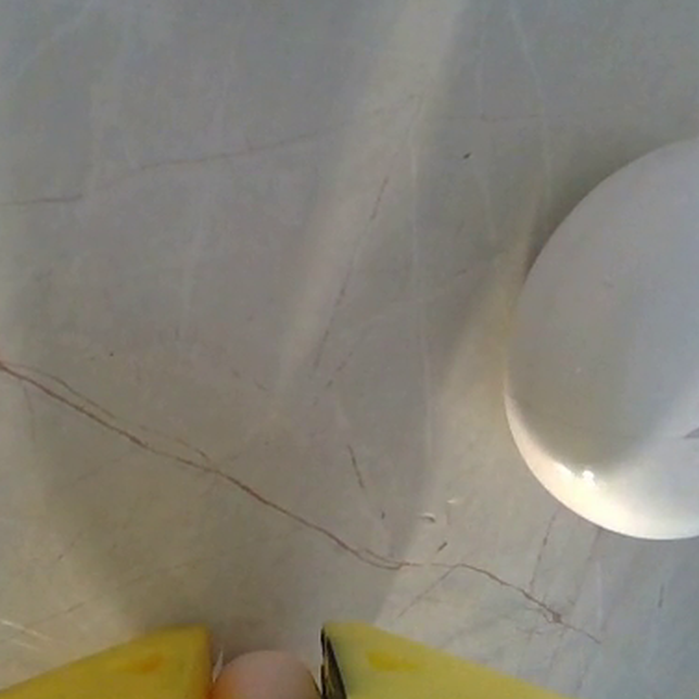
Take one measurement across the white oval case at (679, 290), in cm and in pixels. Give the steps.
Actual span ~ 4.8 cm
Endpoints: (679, 141), (679, 538)
Span in pixels = 538 - 141 = 397 px
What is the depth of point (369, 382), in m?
0.087
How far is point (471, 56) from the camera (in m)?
0.077
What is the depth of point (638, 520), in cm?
8.7
